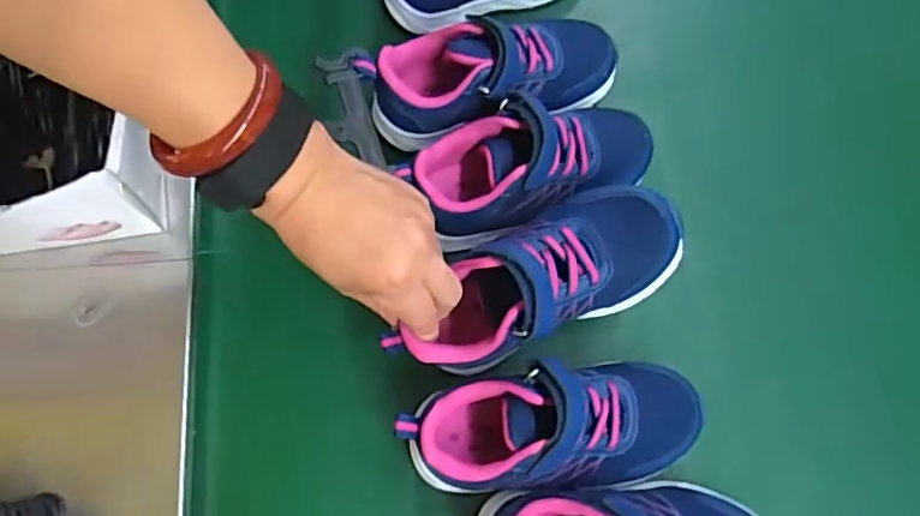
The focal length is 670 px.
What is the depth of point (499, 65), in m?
0.42
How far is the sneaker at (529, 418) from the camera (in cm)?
38.2
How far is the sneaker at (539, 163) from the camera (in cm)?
44.5
